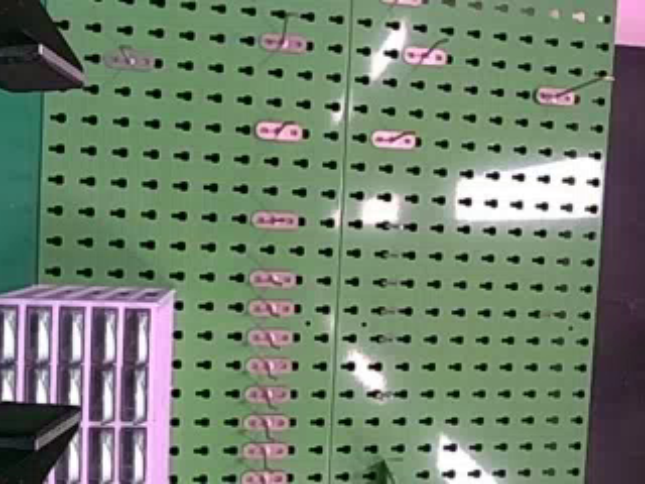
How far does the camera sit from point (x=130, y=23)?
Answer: Around 68.3 centimetres
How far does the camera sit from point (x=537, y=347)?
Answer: Around 82.9 centimetres
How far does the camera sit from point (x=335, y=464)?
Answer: Around 76.6 centimetres
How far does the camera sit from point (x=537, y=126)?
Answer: Around 81.5 centimetres
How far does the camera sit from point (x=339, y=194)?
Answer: Around 75.2 centimetres
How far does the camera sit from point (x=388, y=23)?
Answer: Around 76.1 centimetres
